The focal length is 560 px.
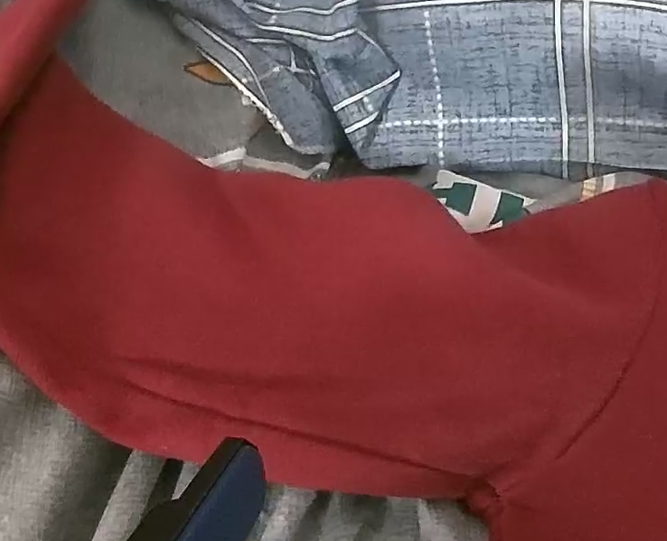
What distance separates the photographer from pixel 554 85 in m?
0.268

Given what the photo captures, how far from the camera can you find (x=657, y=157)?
0.844 feet

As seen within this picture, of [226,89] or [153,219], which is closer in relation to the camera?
[153,219]

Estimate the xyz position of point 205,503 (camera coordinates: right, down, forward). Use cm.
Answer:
(-2.4, 3.9, 9.0)

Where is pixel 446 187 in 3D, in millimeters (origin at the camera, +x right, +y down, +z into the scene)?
(55, -41, 274)

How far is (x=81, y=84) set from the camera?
8.98 inches

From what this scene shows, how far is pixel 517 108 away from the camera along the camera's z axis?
11.36 inches

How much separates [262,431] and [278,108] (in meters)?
0.180

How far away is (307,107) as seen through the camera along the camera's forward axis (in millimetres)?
305

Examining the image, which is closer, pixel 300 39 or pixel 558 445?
pixel 558 445

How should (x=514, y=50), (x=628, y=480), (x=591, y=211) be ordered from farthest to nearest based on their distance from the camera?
(x=514, y=50), (x=591, y=211), (x=628, y=480)

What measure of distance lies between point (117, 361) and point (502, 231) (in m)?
0.165

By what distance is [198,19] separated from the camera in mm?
285

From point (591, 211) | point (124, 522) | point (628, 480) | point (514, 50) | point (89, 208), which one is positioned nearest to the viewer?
point (628, 480)

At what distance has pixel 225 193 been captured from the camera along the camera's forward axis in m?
0.237

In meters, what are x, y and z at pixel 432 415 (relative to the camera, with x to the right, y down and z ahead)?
(0.029, 0.044, 0.166)

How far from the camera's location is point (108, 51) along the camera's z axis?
0.849 feet

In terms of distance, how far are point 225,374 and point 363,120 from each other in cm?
18.4

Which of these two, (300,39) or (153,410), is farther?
(300,39)

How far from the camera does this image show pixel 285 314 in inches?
7.51

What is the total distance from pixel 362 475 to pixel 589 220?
15.0 cm

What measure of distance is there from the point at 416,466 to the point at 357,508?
2.4cm

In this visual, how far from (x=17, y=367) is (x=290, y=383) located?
95 mm
